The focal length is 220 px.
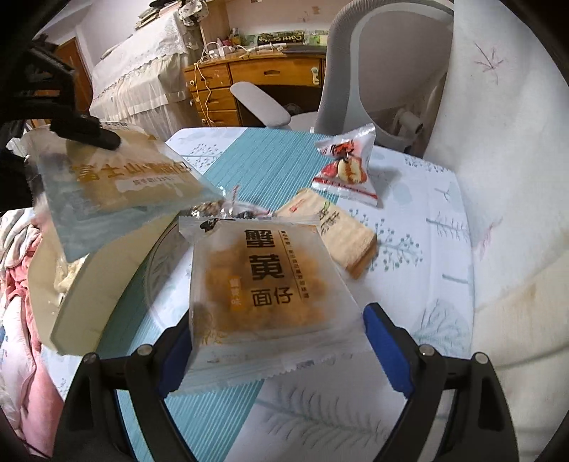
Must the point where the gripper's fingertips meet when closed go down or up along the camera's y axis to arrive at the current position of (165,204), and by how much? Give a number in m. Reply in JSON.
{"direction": "up", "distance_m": 0.063}

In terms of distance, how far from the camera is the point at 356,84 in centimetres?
28.8

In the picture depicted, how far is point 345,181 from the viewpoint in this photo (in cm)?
27.4

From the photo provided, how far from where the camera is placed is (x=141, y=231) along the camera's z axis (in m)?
0.241

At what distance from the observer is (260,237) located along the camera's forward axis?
13.1 centimetres

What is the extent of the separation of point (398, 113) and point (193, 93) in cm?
120.4

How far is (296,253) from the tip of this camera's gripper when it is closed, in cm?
3.2

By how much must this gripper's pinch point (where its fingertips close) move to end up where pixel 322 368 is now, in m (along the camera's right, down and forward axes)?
(0.035, 0.084, 0.057)

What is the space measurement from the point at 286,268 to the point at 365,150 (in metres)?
0.220

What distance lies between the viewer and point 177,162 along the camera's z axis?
16.3 cm

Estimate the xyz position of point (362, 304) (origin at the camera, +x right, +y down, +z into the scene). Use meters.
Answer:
(0.082, 0.063, 0.216)

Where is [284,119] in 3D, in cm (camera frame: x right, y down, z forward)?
(-0.1, -26.4, 40.6)

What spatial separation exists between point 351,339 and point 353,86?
0.387 metres

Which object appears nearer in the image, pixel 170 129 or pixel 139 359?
pixel 139 359

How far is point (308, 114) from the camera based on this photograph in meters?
0.815

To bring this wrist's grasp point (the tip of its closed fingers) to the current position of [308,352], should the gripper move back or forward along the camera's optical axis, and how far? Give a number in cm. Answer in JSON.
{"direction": "back", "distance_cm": 3.1}

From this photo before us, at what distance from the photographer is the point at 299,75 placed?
0.781 metres

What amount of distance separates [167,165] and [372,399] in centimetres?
28.1

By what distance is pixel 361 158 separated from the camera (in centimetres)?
25.2

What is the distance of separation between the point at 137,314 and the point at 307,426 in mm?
240

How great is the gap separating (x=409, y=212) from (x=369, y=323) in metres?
0.233

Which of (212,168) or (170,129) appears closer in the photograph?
(212,168)

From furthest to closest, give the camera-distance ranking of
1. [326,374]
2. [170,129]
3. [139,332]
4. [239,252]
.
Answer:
1. [170,129]
2. [139,332]
3. [326,374]
4. [239,252]

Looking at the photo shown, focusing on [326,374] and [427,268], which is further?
[427,268]

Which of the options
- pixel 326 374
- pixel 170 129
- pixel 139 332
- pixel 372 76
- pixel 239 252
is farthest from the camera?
pixel 170 129

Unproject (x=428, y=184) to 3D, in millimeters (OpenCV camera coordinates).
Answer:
(239, -101, 297)

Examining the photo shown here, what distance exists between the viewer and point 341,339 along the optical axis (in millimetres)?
102
